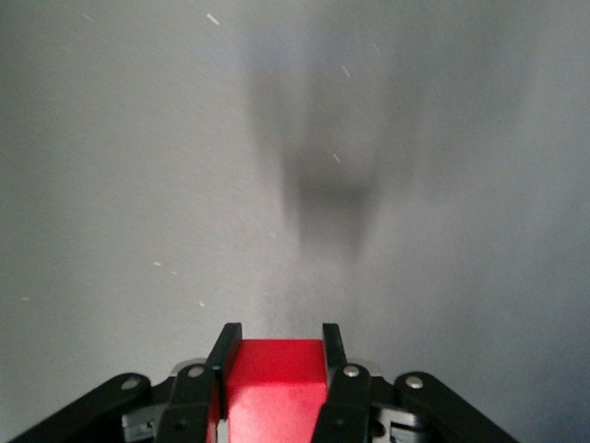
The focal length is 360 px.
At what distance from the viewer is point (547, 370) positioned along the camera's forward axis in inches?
9.33

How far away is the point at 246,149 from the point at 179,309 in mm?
120

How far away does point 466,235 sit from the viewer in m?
0.21

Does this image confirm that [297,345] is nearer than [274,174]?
Yes

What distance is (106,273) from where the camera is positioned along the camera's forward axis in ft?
0.77

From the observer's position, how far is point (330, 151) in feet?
0.64

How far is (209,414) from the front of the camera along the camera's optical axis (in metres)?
0.09

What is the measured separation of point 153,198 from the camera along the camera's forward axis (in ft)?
0.70

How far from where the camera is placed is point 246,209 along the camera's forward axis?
0.691ft

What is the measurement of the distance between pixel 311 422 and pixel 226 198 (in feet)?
0.42

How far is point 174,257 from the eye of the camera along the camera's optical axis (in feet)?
0.74

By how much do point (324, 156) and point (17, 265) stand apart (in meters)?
0.22

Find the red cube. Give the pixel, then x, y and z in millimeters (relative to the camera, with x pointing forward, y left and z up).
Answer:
(277, 388), at (118, 7, -55)

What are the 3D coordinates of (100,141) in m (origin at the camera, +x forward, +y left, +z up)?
(0.202, 0.112, 0.046)

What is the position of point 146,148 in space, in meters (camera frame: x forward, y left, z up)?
(0.201, 0.086, 0.042)

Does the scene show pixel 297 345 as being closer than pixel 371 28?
Yes

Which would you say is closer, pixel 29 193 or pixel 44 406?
pixel 29 193

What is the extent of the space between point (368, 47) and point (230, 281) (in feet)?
0.51
